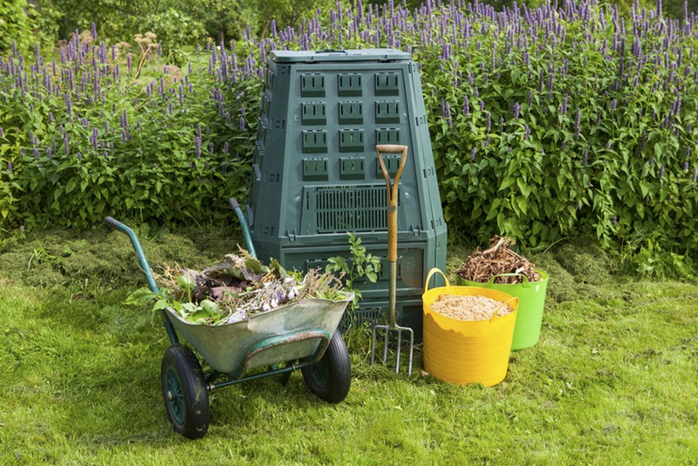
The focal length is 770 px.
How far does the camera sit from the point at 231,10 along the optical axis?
13859 millimetres

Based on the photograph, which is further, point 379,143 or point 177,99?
point 177,99

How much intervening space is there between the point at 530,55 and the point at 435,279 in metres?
2.04

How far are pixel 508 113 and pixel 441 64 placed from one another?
58 centimetres

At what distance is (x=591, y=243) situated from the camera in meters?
5.55

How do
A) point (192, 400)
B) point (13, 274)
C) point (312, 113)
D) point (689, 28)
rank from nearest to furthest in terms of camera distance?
point (192, 400)
point (312, 113)
point (13, 274)
point (689, 28)

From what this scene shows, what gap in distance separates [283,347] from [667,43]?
12.8ft

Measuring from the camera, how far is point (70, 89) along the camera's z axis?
5.58 m

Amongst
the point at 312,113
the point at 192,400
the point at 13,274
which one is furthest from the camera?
the point at 13,274

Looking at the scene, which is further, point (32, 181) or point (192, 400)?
point (32, 181)

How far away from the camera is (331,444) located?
11.1ft

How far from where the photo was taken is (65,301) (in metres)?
4.75

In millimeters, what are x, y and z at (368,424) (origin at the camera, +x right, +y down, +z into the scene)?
(90, 882, 3551)

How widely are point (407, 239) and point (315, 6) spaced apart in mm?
10097

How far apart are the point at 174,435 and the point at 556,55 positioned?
3702mm

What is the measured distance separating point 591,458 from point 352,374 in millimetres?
1260

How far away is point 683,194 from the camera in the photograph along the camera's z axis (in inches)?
216

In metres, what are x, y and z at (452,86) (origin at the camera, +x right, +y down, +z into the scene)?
(0.70, -1.00, 5.25)

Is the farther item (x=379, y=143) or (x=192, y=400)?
(x=379, y=143)

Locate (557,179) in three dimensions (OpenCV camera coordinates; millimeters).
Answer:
(1419, -366, 5254)

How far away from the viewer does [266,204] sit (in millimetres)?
4062

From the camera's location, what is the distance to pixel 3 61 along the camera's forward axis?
573 cm

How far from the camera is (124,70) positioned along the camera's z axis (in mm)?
6215
